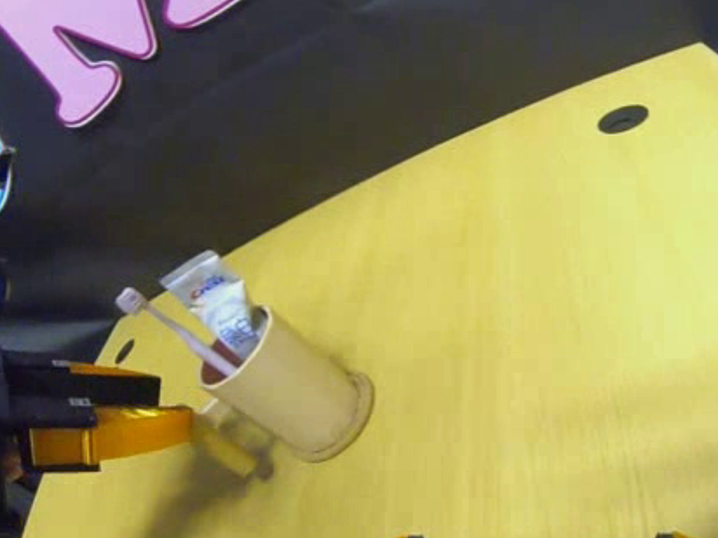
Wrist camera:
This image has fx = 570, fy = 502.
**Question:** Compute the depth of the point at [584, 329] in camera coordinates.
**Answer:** Roughly 315 mm

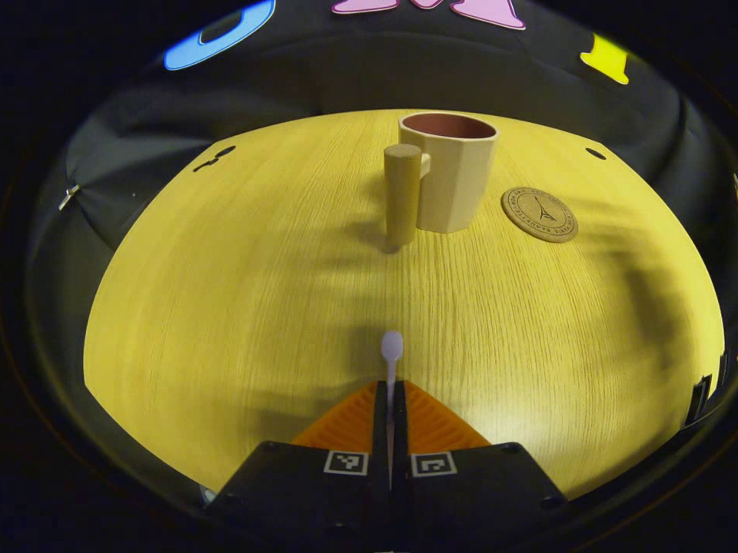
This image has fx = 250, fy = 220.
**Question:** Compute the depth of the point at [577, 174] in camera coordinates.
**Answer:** Roughly 251 mm

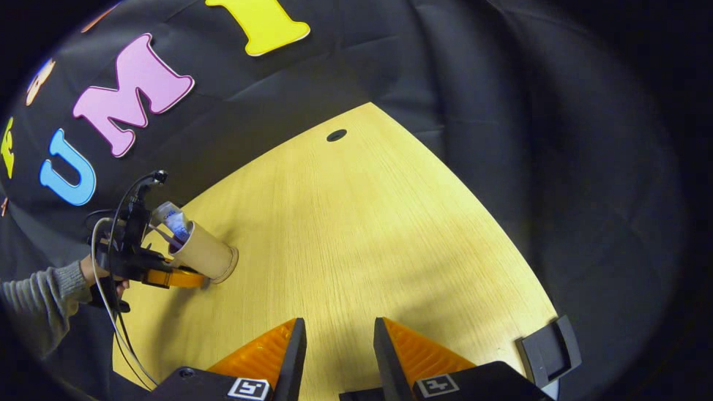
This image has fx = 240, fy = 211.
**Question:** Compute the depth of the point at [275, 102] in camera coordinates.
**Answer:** Roughly 544 mm

